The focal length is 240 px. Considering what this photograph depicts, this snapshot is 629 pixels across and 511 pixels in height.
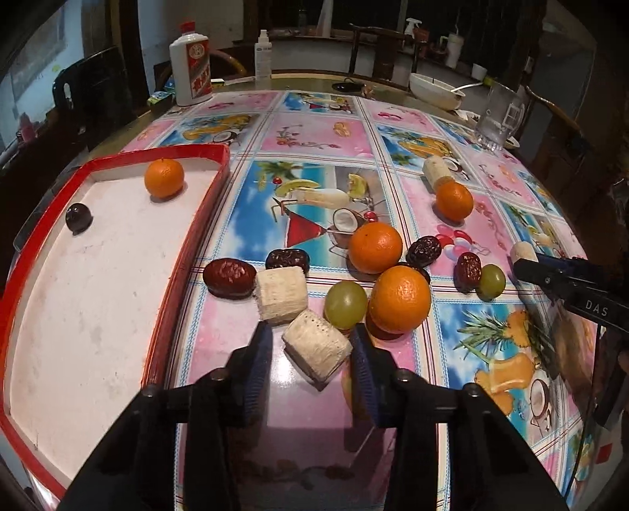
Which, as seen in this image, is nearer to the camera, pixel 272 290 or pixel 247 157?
pixel 272 290

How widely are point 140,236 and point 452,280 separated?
0.788ft

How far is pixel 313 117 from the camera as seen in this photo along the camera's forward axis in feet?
1.00

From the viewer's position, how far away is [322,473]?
0.283 feet

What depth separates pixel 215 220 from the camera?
0.570 ft

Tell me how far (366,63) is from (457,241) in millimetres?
1434

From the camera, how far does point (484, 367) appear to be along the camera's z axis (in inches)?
4.74

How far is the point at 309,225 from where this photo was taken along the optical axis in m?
0.18

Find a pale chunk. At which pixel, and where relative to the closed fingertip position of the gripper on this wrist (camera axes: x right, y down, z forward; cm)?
(316, 348), offset (0.2, 0.0, -3.3)

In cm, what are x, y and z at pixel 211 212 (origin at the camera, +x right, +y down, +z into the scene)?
(-7.8, -4.1, 17.3)

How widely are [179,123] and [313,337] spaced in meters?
0.38

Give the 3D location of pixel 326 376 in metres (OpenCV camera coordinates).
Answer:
(0.007, 0.051, 0.104)

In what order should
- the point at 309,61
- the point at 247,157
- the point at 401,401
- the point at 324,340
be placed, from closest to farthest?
the point at 401,401 < the point at 324,340 < the point at 247,157 < the point at 309,61

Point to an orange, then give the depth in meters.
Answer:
[400,298], 0.111 meters

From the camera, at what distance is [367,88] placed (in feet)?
1.31

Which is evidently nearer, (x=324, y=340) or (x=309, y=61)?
(x=324, y=340)

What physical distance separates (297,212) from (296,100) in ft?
1.00

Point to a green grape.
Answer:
[346,304]

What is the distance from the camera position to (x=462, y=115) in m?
0.54

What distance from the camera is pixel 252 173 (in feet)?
0.69
